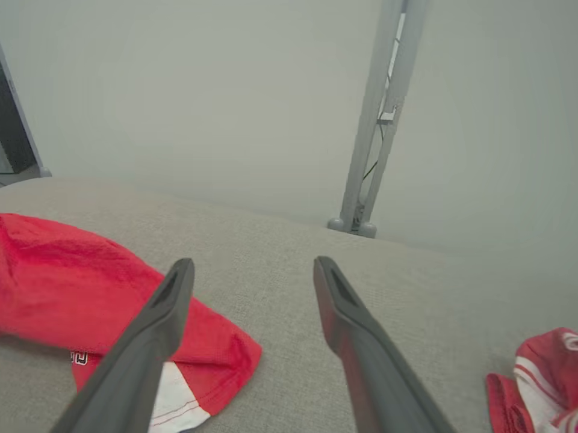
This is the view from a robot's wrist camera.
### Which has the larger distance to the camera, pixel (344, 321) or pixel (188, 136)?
pixel (188, 136)

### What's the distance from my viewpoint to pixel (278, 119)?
about 68.0 cm

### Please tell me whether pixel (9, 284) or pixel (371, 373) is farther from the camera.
pixel (9, 284)

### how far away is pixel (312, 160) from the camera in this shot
about 70.5 cm

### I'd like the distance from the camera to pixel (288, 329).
about 27.3 cm

